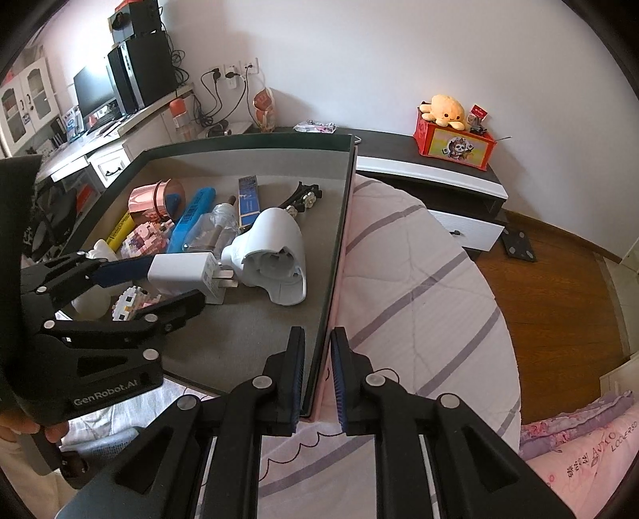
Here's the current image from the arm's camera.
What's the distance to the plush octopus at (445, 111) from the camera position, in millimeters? Its depth is about 683 millimeters.
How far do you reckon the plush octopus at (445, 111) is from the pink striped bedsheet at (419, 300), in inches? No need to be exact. 36 inches or so.
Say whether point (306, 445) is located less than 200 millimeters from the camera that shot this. yes
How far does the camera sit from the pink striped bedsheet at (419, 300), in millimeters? 169 millimeters from the camera.
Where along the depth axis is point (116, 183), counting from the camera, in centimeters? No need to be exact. Maybe 21 centimeters.
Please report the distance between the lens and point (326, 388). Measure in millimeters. Roughly 140 millimeters.
